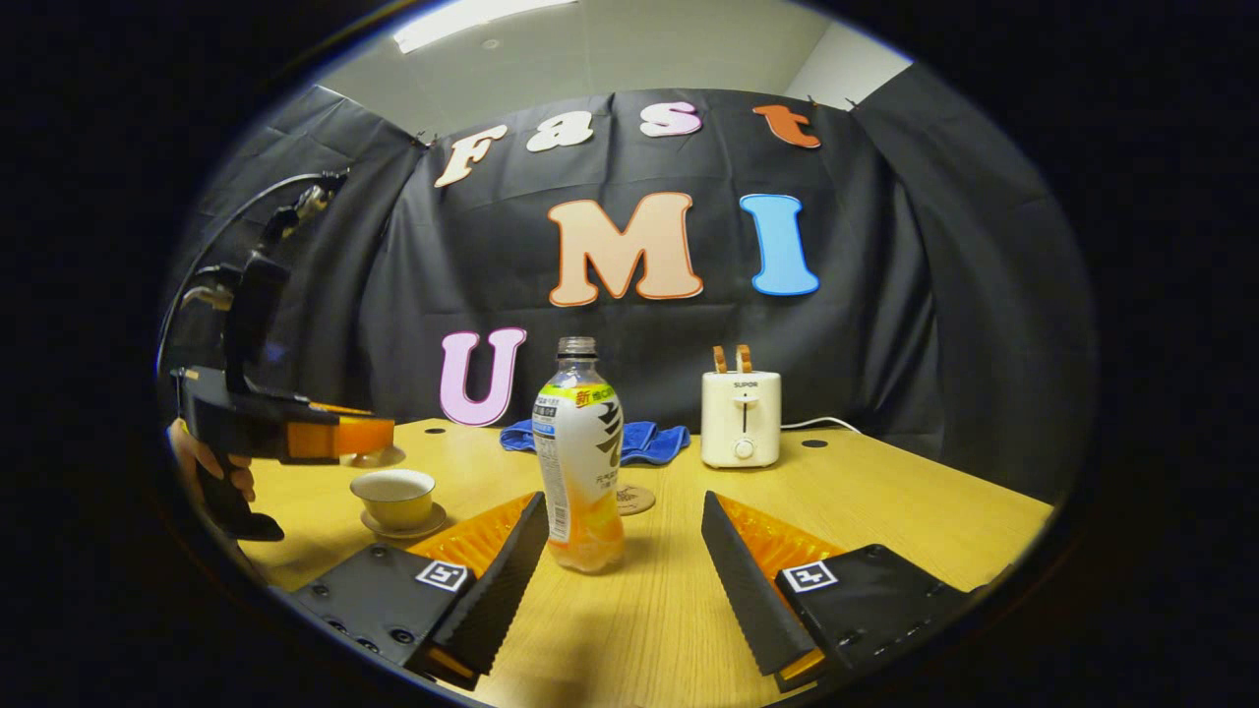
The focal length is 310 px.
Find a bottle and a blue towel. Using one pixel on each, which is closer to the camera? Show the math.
Bottle: pixel (578, 419), depth ≈ 16.8 cm
Blue towel: pixel (649, 443), depth ≈ 53.3 cm
Compare the depths: 16.8 < 53.3
Answer: bottle
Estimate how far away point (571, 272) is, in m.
0.719
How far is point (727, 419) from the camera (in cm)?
41.6
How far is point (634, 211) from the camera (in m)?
0.687
